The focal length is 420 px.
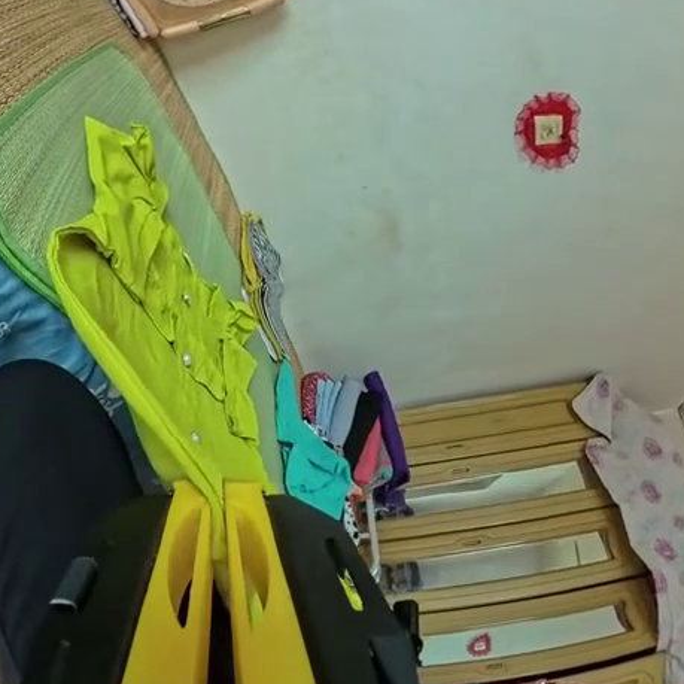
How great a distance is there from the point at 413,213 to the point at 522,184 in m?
0.468

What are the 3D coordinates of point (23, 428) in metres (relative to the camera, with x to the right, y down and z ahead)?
(-0.268, 0.056, 0.281)

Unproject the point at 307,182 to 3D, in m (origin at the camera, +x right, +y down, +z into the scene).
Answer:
(-0.098, -0.592, 1.560)

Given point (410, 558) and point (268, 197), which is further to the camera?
point (410, 558)

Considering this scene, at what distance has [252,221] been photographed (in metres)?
1.540

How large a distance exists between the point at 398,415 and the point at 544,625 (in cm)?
147.3

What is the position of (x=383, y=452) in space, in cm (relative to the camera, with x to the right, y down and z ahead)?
(21.9, 53.2, 207.0)

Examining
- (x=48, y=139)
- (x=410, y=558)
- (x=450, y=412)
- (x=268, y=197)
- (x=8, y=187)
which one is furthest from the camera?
(x=450, y=412)

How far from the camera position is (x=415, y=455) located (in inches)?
95.05

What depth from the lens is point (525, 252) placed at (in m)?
1.913

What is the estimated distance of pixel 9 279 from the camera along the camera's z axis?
12.75 inches

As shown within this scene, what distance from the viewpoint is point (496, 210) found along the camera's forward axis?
1743mm

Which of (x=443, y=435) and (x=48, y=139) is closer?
(x=48, y=139)

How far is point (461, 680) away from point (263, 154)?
2389 mm

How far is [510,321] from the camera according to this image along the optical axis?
224.1 cm

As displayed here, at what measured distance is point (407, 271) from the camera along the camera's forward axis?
1932mm

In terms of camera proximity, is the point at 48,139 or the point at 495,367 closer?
the point at 48,139

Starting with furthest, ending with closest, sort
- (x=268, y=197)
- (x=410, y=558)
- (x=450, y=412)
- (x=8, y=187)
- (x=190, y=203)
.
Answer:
(x=450, y=412)
(x=410, y=558)
(x=268, y=197)
(x=190, y=203)
(x=8, y=187)

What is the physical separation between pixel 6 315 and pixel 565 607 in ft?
8.346

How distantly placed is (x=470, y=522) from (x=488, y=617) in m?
0.524

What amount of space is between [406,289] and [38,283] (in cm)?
177.1

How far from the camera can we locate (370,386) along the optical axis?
220.5cm

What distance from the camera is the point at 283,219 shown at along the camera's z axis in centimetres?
165.5
